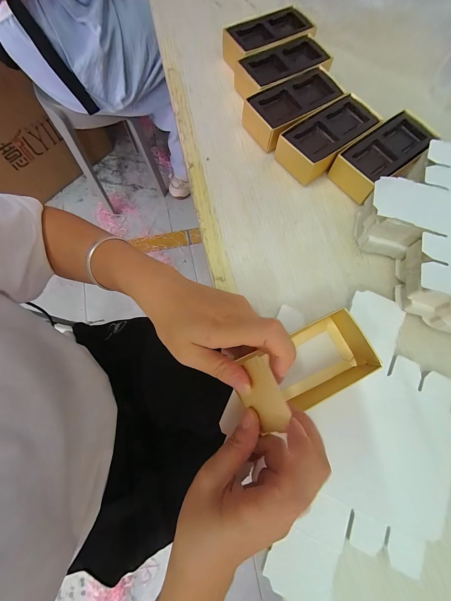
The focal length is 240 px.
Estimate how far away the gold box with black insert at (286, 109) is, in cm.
29.9
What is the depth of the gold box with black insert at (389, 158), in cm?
28.5
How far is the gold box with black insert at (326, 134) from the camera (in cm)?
29.0
